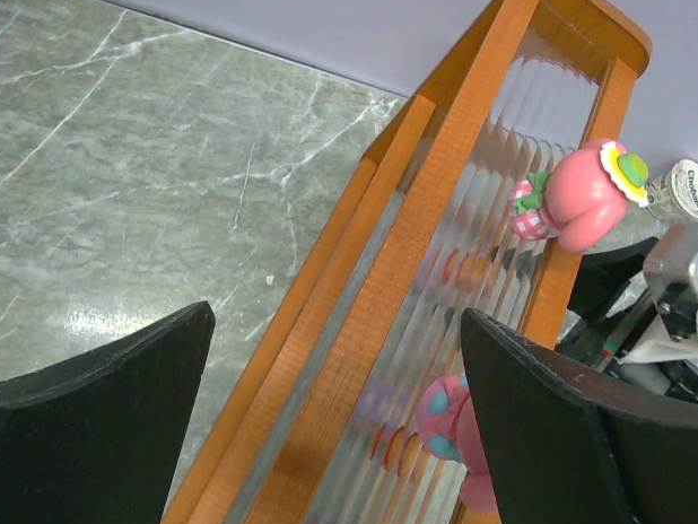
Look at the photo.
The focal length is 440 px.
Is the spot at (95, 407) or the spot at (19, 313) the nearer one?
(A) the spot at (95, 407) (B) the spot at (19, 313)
A
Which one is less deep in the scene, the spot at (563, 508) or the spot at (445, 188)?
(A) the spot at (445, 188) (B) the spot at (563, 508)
B
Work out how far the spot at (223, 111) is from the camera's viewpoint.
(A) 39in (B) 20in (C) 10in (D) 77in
B
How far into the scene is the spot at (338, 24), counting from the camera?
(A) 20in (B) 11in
A
